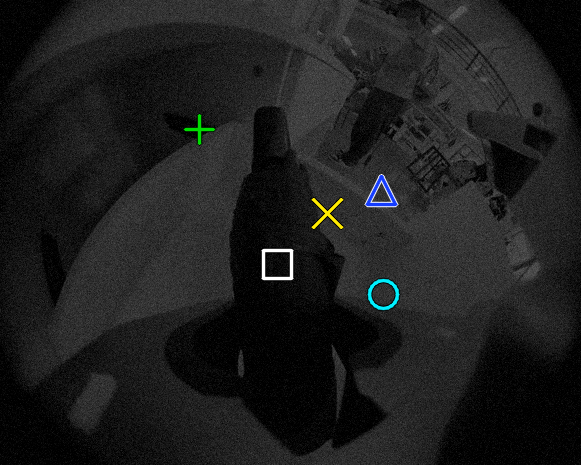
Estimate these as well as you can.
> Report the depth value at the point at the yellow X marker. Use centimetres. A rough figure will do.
19 centimetres
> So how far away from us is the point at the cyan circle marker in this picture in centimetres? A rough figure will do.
15 centimetres
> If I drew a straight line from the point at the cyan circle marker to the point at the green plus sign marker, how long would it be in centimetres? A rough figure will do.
40 centimetres
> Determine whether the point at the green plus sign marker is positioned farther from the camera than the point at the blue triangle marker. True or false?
false
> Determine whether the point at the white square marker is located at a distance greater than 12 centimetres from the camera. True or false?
false
